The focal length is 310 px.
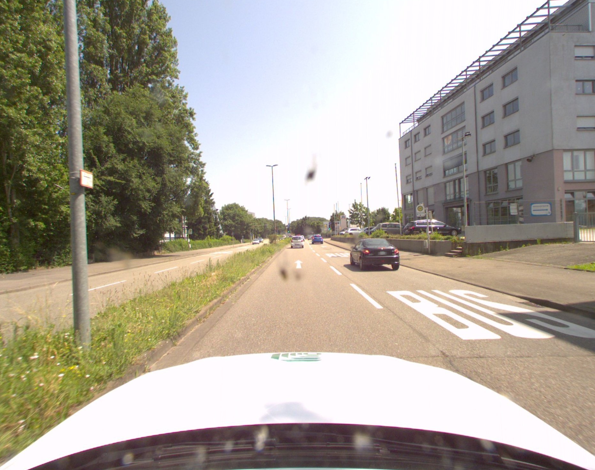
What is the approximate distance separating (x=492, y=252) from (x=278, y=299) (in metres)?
13.9

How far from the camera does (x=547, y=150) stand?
26472mm

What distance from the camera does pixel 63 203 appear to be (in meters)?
18.1

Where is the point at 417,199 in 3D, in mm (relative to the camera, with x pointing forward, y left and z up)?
(48946, -18622, 5404)

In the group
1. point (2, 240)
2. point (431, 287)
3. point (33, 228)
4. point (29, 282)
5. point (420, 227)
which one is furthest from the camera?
point (420, 227)

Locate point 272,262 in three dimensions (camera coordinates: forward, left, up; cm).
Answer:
(1880, 158, -163)

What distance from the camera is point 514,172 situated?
30.2m

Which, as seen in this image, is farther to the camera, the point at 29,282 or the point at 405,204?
the point at 405,204

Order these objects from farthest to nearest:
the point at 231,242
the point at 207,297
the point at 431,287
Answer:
the point at 231,242
the point at 431,287
the point at 207,297

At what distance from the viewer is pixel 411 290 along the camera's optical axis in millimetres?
8471

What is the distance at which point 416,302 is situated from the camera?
6934 millimetres

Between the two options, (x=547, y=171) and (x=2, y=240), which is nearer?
(x=2, y=240)

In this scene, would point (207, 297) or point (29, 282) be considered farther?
point (29, 282)

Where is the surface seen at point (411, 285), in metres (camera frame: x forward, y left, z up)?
(9.25, -3.36, -1.48)

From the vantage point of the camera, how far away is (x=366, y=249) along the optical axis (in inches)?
514

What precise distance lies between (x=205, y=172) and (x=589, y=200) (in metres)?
35.2

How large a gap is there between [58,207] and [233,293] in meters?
16.6

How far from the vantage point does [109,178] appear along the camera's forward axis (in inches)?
829

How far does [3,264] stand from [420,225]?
27741 millimetres

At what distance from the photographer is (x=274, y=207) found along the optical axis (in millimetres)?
38575

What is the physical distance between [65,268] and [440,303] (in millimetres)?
22332

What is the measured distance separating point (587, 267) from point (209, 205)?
73.2 m

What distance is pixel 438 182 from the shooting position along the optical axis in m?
42.7
